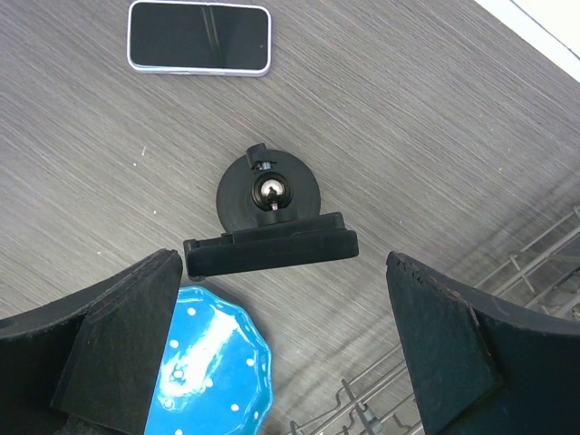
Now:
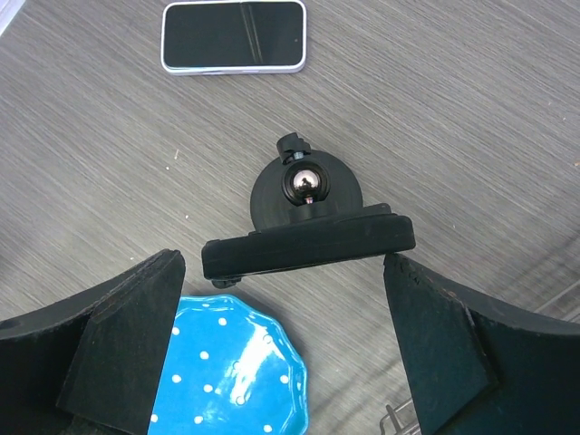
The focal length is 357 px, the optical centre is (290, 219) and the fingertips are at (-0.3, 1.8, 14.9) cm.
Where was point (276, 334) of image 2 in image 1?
[243, 321]
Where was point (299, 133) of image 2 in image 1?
[264, 136]
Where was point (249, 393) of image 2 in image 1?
[217, 376]
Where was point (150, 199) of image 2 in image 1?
[117, 195]
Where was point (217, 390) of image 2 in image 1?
[187, 375]
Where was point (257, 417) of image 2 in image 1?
[225, 397]
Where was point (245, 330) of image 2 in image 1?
[213, 318]
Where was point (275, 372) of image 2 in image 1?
[241, 355]
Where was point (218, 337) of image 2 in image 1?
[188, 326]
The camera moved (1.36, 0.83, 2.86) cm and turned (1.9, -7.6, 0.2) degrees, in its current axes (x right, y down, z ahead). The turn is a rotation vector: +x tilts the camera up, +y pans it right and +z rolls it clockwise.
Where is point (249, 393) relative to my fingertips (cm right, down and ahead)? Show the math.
In image 1: (217, 376)
Lens distortion: small
Without the rotation = (217, 376) rotated by (-1.9, 7.6, -0.2) degrees = (265, 388)
Parallax in x = 265 − 249 = 16 px
Pixels from centre = 265 − 290 = -25 px
Depth = (focal length × move right − pixels from centre × move ahead) ÷ parallax = (357 × 1.36 − (-25) × 2.86) ÷ 16 = (485.52 − (-71.5)) ÷ 16 = 557.02 ÷ 16 = 34.8 cm
Right of the camera ≈ -4.1 cm
Down from the camera ≈ 17.2 cm
From the fingertips = (right, down, depth) − fingertips = (-4.1, 17.2, 34.8) − (-0.3, 1.8, 14.9) = (-3.8, 15.4, 19.9) cm
Between the fingers? no
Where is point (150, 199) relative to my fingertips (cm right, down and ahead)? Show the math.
In image 1: (117, 195)
Lens distortion: small
Without the rotation = (117, 195) rotated by (-1.9, 7.6, -0.2) degrees = (172, 208)
Parallax in x = 172 − 150 = 22 px
Pixels from centre = 172 − 290 = -118 px
Depth = (focal length × move right − pixels from centre × move ahead) ÷ parallax = (357 × 1.36 − (-118) × 2.86) ÷ 22 = (485.52 − (-337.48)) ÷ 22 = 823 ÷ 22 = 37.4 cm
Right of the camera = (x − centre x) × depth ÷ focal length = (150 − 290) × 37.4 ÷ 357 = -14.7 cm
Down from the camera = (y − centre y) × depth ÷ focal length = (199 − 219) × 37.4 ÷ 357 = -2.1 cm
From the fingertips = (right, down, depth) − fingertips = (-14.7, -2.1, 37.4) − (-0.3, 1.8, 14.9) = (-14.4, -3.9, 22.5) cm
Between the fingers? no
